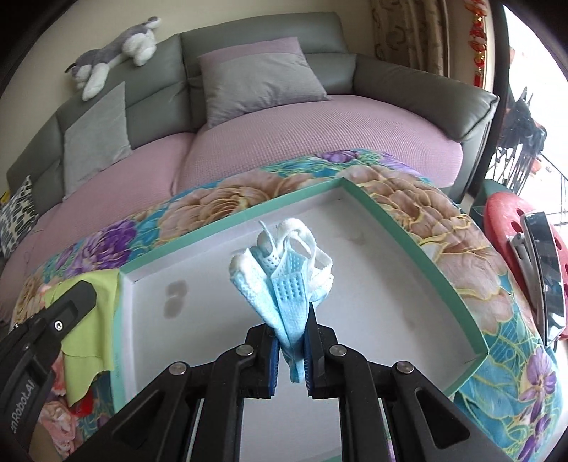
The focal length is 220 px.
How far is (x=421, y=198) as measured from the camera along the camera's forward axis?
23.8cm

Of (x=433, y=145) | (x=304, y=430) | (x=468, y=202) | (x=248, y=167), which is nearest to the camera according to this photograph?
(x=304, y=430)

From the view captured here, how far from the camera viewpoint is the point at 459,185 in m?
0.588

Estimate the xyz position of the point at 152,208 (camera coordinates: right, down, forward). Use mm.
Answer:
(-239, -76, 327)

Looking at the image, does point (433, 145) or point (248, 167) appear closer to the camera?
point (248, 167)

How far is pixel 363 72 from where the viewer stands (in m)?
0.685

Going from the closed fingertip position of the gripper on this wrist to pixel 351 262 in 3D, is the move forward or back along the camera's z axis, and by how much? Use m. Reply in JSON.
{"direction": "forward", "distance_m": 0.067}

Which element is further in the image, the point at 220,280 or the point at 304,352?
the point at 220,280

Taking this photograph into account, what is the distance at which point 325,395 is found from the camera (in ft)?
0.217

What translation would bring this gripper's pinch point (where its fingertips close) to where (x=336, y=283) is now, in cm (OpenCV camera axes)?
(4.1, -0.8, 5.7)

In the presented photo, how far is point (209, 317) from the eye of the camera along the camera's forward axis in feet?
0.600

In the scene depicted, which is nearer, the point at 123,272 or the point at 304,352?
the point at 304,352

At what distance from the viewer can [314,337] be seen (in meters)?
0.087

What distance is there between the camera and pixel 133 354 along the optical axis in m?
0.162

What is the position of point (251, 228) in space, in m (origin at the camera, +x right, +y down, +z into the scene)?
(-0.040, -0.024, 0.236)

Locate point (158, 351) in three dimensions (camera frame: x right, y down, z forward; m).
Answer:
(-0.123, 0.095, 0.165)

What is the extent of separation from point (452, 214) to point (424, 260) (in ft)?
0.381

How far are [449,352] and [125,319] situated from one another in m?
0.310

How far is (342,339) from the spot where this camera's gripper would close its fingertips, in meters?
0.058

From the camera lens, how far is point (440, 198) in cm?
23.6

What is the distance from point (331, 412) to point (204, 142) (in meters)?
0.605

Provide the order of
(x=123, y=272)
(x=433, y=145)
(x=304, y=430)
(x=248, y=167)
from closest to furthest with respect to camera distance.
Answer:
(x=304, y=430) → (x=123, y=272) → (x=248, y=167) → (x=433, y=145)

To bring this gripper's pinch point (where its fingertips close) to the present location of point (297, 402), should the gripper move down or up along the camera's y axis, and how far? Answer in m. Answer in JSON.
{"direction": "down", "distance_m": 0.073}

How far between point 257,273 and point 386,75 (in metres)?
0.970

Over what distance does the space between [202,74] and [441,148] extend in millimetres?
834

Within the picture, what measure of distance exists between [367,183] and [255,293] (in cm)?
24.9

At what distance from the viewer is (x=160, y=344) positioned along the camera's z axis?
0.557 ft
